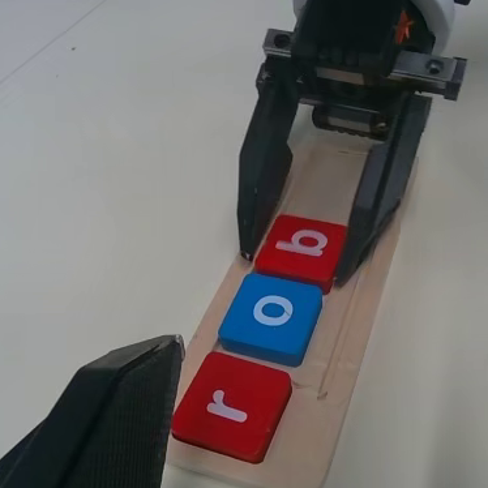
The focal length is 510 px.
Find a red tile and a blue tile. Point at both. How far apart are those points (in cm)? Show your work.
Red tile: pixel (231, 407), depth ≈ 17.1 cm
Blue tile: pixel (272, 316), depth ≈ 19.0 cm
Gap across the image ≈ 3.2 cm
Depth gap = 19.0 − 17.1 = 1.9 cm
Straight-line distance = √(gap across the image² + depth gap²) = √(3.2² + 1.9²) = 3.7 cm
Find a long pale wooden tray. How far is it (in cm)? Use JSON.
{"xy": [324, 178], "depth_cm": 23.7}
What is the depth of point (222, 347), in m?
0.19
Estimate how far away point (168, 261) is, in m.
0.22
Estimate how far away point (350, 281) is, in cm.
20.2
